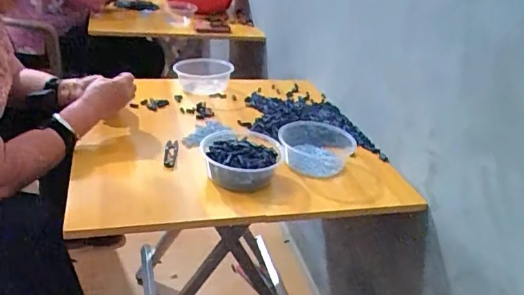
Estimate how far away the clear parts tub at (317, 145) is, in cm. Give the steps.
Edge pixels: (281, 144), (357, 145)
Physical size: about 15.4 cm
Apparent size = sqrt((357 - 281)^2 + (145 - 144)^2) = 76 px
Focal length: about 470 px
Distance from the camera = focal length * physical size / apparent size = 470 * 15.4 / 76 = 95.2 cm
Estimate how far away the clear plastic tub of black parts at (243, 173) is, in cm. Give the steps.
Edge pixels: (201, 153), (283, 153)
Physical size: about 15.3 cm
Apparent size = 283 - 201 = 82 px
Distance from the camera = focal length * physical size / apparent size = 470 * 15.3 / 82 = 87.7 cm
